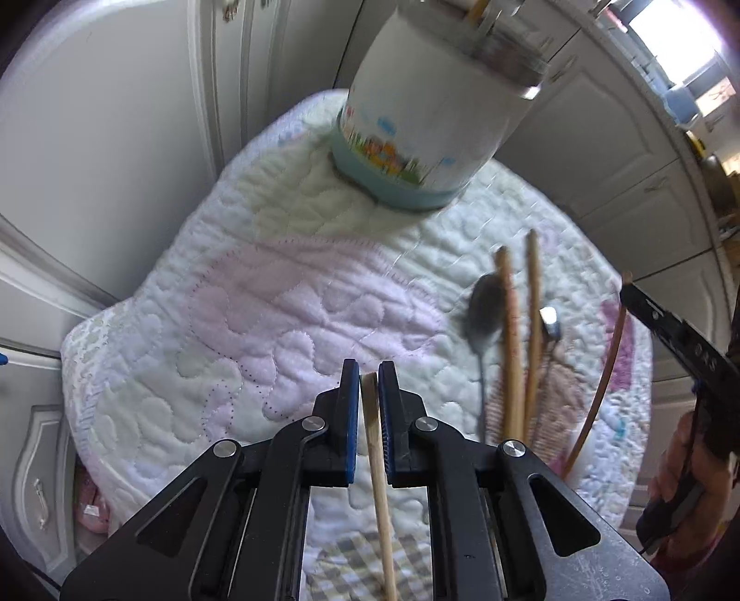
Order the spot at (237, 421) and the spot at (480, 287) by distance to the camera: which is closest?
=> The spot at (237, 421).
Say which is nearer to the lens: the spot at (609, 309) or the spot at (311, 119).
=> The spot at (311, 119).
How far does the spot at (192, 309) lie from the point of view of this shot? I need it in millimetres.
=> 125 mm.
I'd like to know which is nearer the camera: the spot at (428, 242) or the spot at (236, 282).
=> The spot at (236, 282).
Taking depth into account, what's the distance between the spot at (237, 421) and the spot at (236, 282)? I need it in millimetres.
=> 71 mm.
